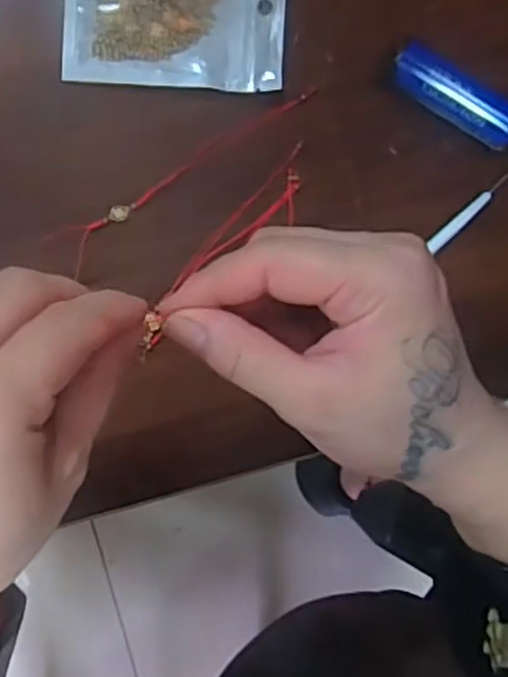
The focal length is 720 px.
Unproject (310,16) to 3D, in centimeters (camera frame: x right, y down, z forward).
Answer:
(2.6, -15.9, 37.6)

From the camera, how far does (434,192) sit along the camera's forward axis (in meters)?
0.40

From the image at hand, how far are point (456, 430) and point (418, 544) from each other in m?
0.08

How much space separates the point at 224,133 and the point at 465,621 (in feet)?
0.94

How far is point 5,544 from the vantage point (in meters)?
0.21

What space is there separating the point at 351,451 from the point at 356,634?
0.26m

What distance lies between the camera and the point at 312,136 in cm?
37.8

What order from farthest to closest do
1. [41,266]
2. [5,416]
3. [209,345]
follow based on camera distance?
[41,266], [209,345], [5,416]

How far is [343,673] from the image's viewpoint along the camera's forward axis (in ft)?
1.52

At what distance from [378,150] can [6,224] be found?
0.19m

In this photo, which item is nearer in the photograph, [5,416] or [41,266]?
[5,416]

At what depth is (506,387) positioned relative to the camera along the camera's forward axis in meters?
0.41

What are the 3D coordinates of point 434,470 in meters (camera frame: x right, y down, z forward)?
(0.062, 0.047, 0.262)

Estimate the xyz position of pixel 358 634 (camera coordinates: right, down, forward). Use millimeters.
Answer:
(65, 190, 463)

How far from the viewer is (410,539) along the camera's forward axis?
12.35 inches

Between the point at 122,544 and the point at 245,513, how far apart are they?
14.4 centimetres

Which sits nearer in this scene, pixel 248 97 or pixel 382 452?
pixel 382 452

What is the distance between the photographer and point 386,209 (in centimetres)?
39.0

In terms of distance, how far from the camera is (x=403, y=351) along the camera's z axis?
0.24 metres

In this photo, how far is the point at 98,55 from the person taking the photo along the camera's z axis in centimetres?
35.1

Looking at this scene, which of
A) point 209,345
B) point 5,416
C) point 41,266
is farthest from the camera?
point 41,266

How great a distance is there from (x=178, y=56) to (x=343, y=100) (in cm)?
8.6

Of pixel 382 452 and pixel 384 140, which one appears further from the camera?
pixel 384 140
